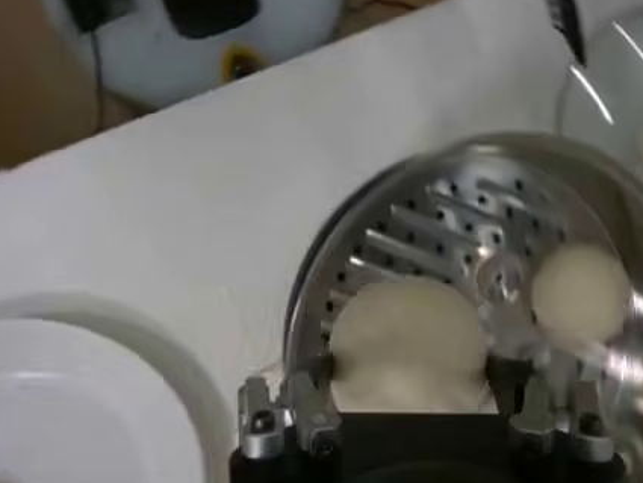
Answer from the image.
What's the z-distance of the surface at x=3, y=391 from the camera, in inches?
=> Approx. 19.0 inches
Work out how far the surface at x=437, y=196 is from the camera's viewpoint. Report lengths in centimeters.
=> Approx. 37.0 centimeters
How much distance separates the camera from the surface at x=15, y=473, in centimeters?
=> Approx. 48.9 centimeters
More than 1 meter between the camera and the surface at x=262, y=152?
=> No
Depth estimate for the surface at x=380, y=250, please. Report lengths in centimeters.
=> Approx. 37.0 centimeters
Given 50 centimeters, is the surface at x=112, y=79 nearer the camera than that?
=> No
